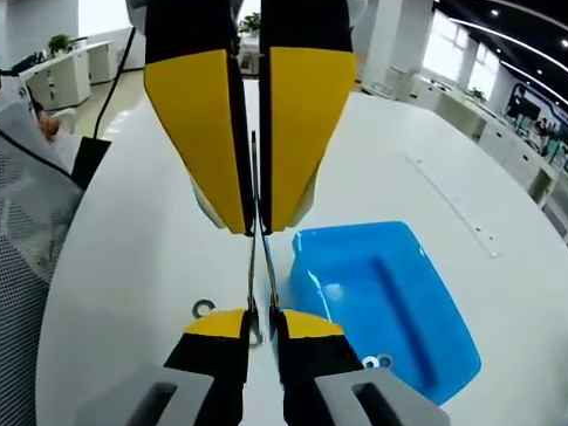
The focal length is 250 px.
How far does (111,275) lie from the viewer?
0.184m

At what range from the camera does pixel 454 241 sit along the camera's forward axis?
304 millimetres

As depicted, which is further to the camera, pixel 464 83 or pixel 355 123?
pixel 464 83

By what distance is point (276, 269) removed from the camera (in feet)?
0.749

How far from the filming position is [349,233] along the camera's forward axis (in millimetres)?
209

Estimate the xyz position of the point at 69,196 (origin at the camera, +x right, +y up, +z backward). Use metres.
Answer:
(-0.262, 0.017, -0.220)

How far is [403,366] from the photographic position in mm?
167

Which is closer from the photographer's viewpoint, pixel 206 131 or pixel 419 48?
pixel 206 131

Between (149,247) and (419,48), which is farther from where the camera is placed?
(419,48)

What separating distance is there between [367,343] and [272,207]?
182 mm

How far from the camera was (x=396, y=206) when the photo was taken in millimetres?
338

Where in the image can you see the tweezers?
(252, 269)

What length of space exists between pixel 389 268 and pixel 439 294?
0.225 feet

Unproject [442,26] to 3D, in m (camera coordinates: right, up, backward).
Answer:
(3.210, 3.553, -3.052)

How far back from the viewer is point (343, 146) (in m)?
0.448

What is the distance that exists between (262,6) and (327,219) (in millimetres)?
263

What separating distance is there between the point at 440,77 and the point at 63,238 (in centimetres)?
565.4

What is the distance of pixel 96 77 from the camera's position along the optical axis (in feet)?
9.013
